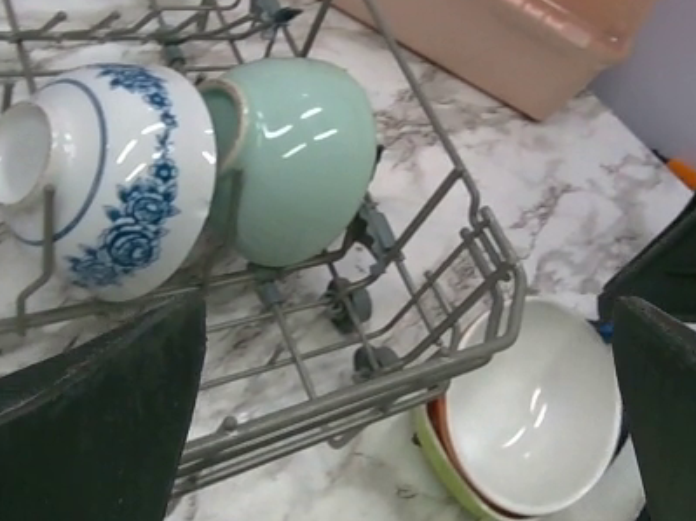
To center on the round white ceramic bowl @ x=116, y=135, the arm must translate left.
For the fingertips to be even with the round white ceramic bowl @ x=116, y=135, the arm must advance 0.134 metres.
